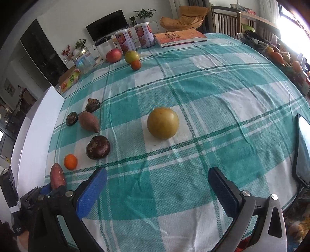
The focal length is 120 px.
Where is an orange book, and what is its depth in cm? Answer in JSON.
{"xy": [180, 36], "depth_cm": 37.3}
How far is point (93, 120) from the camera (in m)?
0.22
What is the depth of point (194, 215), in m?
0.12
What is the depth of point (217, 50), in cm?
30.1
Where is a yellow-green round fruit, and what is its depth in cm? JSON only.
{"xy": [163, 122], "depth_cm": 16.4}
